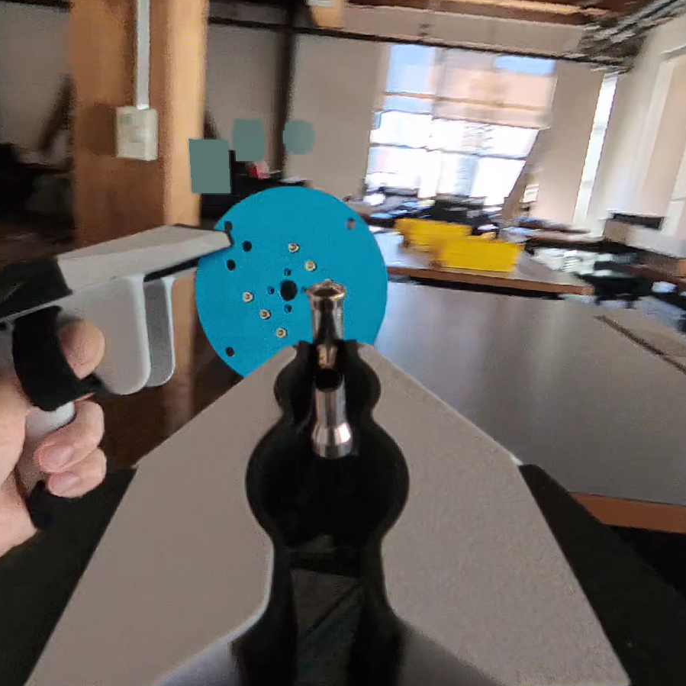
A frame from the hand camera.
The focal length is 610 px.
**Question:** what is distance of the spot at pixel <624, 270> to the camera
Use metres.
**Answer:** 4.139

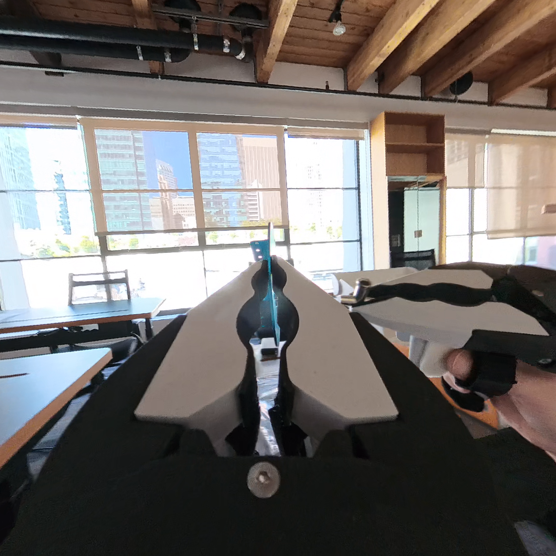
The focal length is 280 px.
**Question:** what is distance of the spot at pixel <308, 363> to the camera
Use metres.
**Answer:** 0.077

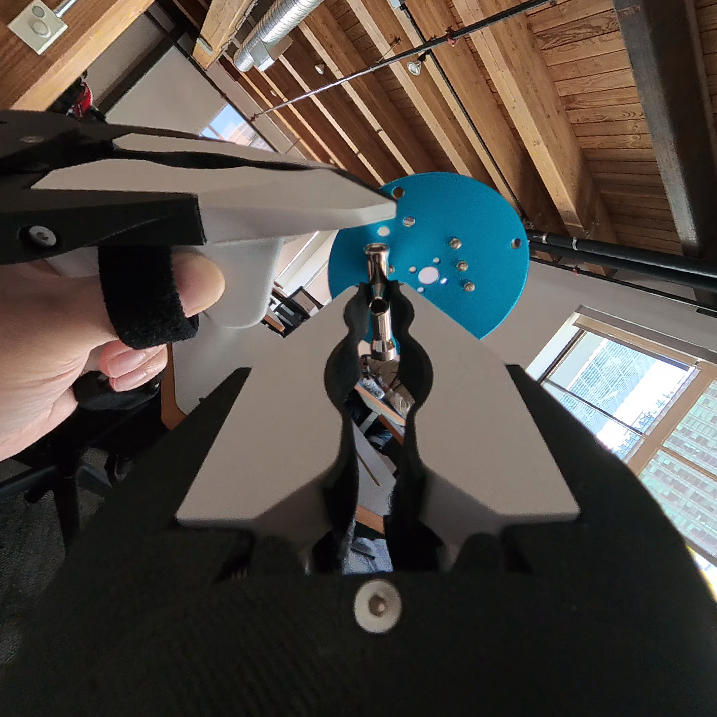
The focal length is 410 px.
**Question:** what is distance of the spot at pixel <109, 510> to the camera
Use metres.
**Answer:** 0.071

